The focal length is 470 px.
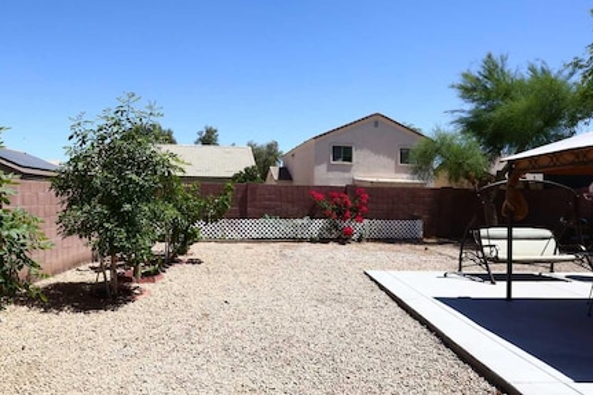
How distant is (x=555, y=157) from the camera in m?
5.77

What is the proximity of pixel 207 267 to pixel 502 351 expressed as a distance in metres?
6.52

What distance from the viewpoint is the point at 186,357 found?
4.45 metres

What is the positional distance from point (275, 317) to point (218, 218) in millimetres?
7382

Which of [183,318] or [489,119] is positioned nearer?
[183,318]

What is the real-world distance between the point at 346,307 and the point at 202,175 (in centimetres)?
2496

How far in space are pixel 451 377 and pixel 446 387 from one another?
234 millimetres

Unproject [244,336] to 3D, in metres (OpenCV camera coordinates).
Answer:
(-0.59, 1.54, 5.15)

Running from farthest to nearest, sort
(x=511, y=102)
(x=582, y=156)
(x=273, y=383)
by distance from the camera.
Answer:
(x=511, y=102) > (x=582, y=156) > (x=273, y=383)

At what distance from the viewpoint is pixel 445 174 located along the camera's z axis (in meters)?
18.5

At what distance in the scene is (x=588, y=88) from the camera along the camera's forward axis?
49.9 feet

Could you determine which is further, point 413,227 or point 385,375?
point 413,227

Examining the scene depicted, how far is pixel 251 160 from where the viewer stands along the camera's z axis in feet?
109

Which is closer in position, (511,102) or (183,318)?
(183,318)

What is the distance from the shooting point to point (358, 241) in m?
15.8

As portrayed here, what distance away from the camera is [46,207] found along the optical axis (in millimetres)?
8193

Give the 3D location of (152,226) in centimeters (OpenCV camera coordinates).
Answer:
(-214, 43, 678)

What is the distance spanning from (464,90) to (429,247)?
6838 millimetres

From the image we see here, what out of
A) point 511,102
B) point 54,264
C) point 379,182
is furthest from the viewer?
point 379,182

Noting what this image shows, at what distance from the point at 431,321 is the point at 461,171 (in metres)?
12.6

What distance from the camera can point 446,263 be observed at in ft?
36.4

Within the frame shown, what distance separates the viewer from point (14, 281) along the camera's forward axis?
3.01m

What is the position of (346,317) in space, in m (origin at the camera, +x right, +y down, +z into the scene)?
(0.63, 1.55, 6.10)
